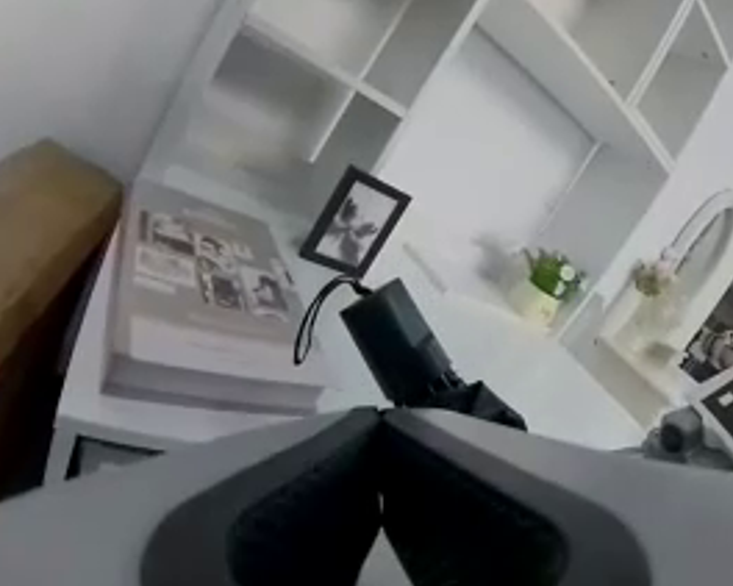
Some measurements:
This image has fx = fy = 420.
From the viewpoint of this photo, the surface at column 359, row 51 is 702mm away.
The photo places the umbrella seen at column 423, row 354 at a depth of 203mm.
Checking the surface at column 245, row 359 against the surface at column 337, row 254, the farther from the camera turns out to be the surface at column 337, row 254.
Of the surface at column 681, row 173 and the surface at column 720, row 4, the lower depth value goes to the surface at column 720, row 4.
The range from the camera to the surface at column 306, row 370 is 337mm.
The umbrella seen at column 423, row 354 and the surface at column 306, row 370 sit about 157mm from each other.
